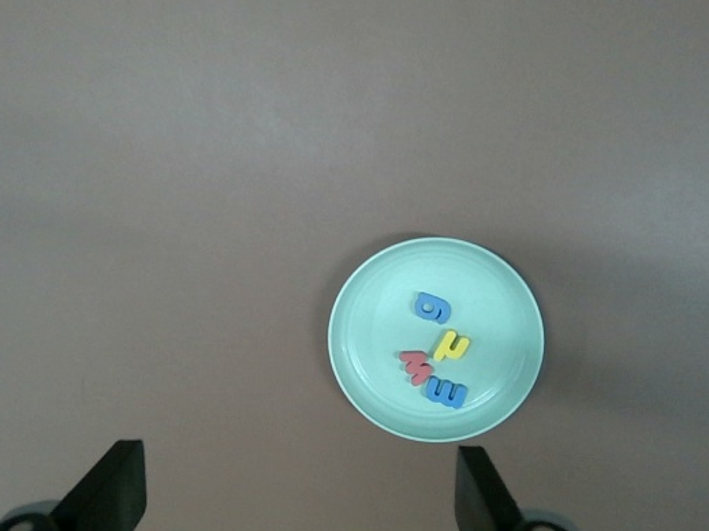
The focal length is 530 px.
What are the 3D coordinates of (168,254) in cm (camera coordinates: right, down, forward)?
(-19.1, -1.1, 53.7)

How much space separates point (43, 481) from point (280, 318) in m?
0.35

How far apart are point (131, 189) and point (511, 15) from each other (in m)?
0.40

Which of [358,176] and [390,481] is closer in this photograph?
[358,176]

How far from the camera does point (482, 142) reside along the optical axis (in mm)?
493

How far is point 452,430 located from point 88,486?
0.44 m

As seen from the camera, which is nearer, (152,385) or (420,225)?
(420,225)

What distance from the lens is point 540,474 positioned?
0.53m

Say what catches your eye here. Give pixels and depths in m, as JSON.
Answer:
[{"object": "green plate", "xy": [436, 340], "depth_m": 0.520}]

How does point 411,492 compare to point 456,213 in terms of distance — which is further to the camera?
point 411,492

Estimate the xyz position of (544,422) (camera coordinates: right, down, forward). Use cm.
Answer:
(18.7, 15.5, 52.6)

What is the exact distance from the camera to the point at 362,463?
0.55 meters

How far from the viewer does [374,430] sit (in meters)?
0.54

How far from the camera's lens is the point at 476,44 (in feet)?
1.58

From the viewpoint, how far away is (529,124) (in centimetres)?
48.7

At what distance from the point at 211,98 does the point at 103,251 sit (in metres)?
0.20

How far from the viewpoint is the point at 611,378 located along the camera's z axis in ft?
1.69

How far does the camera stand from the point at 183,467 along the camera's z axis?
57.2cm
